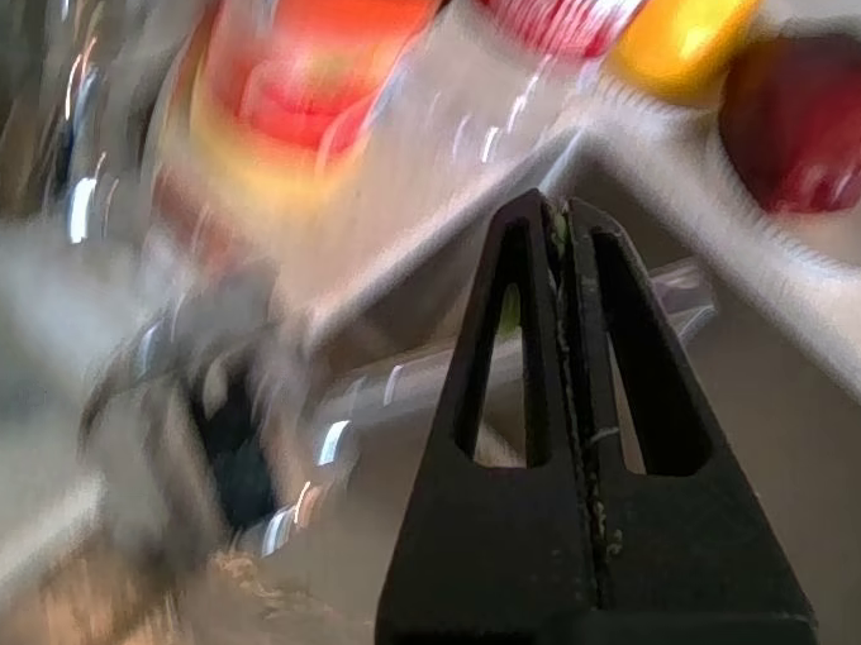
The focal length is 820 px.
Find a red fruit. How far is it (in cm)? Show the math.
Position in the image: (804, 122)
Edges: (789, 34), (826, 211)
Size in pixels = sqrt((826 - 789)^2 + (211 - 34)^2) = 181 px
True size: about 7.8 cm
Distance from the camera = focal length * true size / size in pixels = 820 * 7.8 / 181 = 35.3 cm
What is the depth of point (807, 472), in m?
0.404
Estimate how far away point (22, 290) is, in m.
0.130
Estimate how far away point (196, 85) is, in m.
0.233
